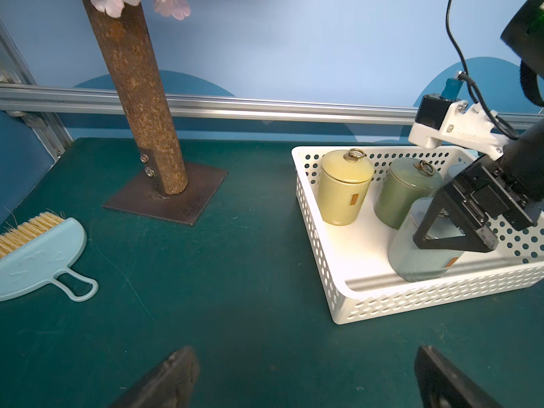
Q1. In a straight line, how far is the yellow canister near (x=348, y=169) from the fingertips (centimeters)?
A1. 25.8 cm from the fingertips.

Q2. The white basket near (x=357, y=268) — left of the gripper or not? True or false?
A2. False

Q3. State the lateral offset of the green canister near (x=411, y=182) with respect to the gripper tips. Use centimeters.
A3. That's 14.9 cm right.

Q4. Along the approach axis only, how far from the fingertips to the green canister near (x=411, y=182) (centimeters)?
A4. 24.7 cm from the fingertips.

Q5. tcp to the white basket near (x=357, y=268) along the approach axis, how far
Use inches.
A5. Approx. 7.5 in.

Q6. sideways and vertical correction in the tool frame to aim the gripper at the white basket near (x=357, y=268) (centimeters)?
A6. Move 7.0 cm right and 10.9 cm down.

